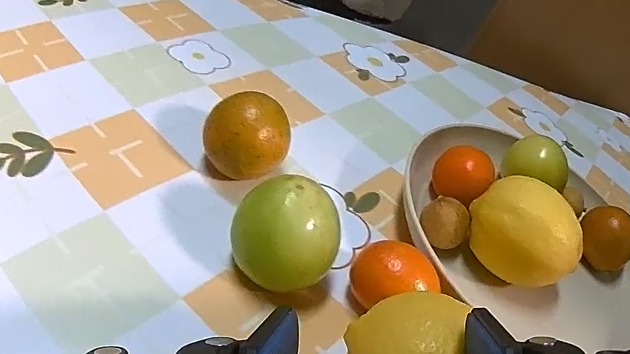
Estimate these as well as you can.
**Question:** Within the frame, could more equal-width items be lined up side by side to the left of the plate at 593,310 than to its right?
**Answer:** yes

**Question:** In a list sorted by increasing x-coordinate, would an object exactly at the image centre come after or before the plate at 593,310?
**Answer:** before

